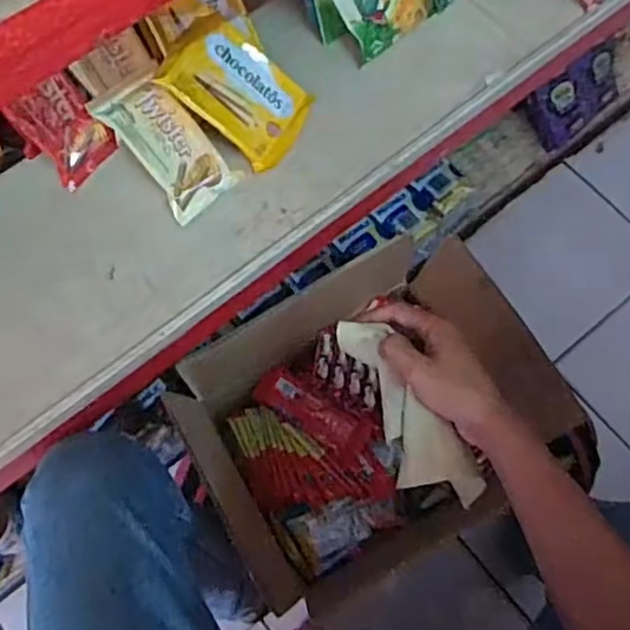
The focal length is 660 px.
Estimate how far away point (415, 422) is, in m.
0.558
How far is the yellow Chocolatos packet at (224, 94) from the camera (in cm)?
62.7
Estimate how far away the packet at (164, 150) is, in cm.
62.6
